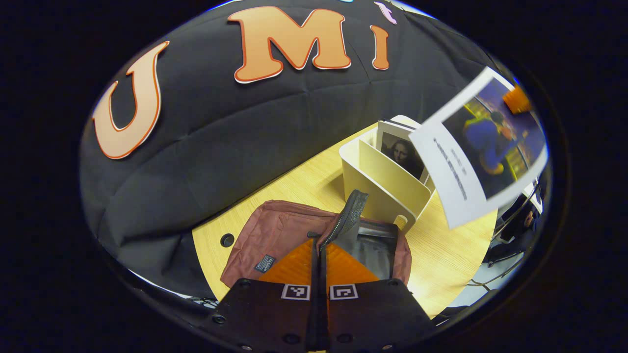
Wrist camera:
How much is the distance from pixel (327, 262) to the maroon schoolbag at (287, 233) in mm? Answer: 245mm
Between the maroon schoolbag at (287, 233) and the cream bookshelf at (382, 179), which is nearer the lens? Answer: the maroon schoolbag
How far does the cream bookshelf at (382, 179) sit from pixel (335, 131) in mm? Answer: 302mm
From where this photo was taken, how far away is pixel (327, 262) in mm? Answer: 97mm
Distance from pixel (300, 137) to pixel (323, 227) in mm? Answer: 329mm
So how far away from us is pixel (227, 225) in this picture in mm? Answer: 446mm
